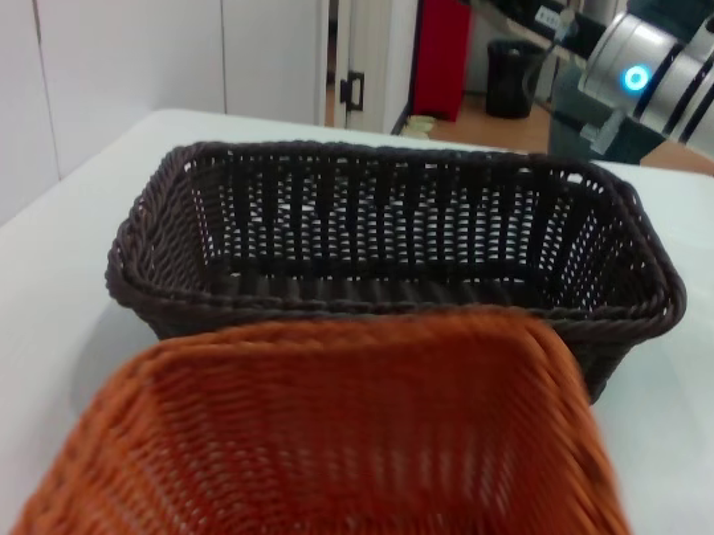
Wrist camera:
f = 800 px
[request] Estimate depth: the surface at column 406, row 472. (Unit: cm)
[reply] Somewhere near 36.5 cm.
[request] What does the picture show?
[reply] Two woven baskets, one dark brown and one orange-red, are at a white table, with part of a robot arm at the upper right.
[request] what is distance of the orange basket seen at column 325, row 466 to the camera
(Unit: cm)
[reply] Roughly 36.1 cm from the viewpoint.
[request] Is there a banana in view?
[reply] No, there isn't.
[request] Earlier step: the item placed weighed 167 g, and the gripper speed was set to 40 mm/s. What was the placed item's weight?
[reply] 167 g
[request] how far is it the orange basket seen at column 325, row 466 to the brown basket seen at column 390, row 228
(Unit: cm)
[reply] Just about 22.0 cm.
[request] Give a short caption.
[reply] A dark woven basket on a white table behind an orange-red one.
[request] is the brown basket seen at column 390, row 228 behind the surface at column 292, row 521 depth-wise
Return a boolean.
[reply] True
